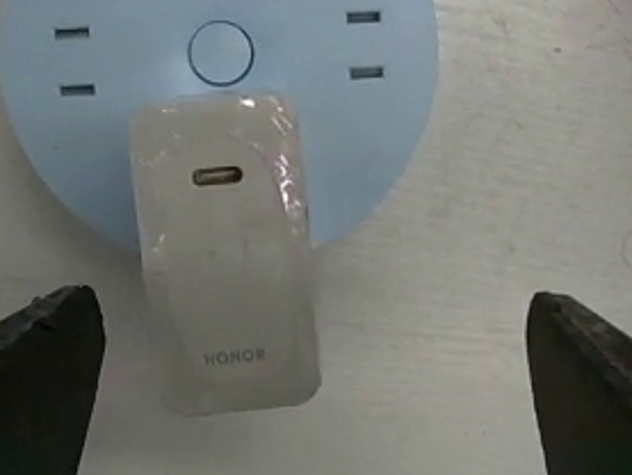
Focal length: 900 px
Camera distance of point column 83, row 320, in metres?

0.145 m

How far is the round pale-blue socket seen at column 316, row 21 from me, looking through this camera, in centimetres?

20.4 cm

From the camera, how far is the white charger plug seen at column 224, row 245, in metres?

0.154 m

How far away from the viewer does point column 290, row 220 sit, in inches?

6.1 in

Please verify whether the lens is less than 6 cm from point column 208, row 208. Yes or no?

No

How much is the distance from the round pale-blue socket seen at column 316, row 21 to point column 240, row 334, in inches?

3.2 in

